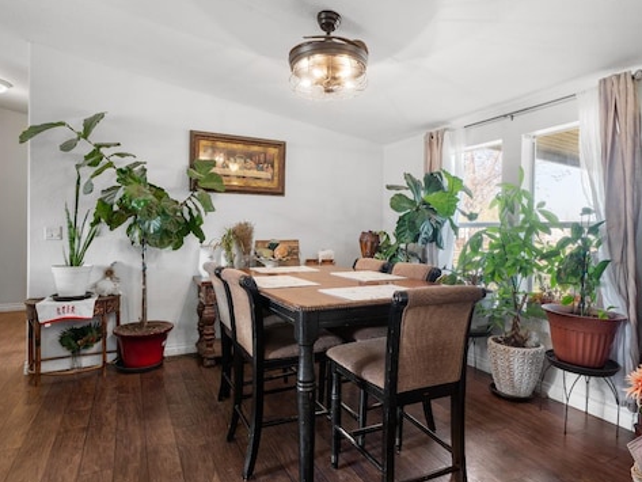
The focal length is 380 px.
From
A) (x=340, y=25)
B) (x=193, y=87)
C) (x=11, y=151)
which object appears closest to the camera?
(x=340, y=25)

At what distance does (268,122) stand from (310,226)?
1185 mm

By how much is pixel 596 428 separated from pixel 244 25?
3331 millimetres

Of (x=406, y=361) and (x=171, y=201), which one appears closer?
(x=406, y=361)

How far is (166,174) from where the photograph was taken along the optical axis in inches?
141

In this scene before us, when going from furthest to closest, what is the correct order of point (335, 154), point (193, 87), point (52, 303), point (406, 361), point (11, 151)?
1. point (11, 151)
2. point (335, 154)
3. point (193, 87)
4. point (52, 303)
5. point (406, 361)

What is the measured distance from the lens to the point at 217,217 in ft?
12.4

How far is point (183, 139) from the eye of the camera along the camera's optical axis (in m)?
3.65

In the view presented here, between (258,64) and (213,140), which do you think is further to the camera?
(213,140)

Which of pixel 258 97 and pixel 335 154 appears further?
pixel 335 154

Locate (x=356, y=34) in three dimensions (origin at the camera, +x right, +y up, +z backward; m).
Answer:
(0.22, 1.26, -2.29)

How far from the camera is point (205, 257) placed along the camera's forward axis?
3.51 m

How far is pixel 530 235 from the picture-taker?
2.56 m

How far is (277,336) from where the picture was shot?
6.81 ft

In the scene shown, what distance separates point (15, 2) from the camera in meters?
2.55

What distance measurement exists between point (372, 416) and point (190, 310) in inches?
81.6

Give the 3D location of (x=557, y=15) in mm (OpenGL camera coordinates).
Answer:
(1191, 1135, -1846)

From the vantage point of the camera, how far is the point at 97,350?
333cm

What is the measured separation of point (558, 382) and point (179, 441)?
2.54 metres

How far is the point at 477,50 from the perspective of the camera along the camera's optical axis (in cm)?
229

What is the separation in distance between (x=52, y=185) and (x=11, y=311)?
9.72ft

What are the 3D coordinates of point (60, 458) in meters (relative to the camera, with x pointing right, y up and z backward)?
(-1.34, -1.11, -2.00)

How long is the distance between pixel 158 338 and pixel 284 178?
1953mm
